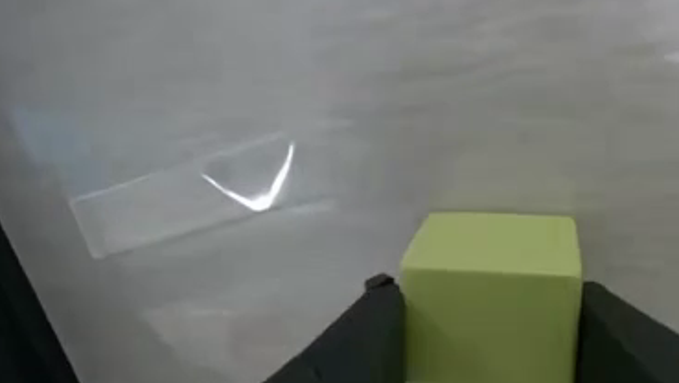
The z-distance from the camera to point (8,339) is 16.3 centimeters.
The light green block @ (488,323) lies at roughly 9.4 centimeters from the camera.
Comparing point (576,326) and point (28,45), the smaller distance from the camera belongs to point (576,326).
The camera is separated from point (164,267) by 15.2 centimeters.
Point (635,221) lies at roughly 11.2 centimeters from the camera.
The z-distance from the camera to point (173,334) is 15.7 centimeters.
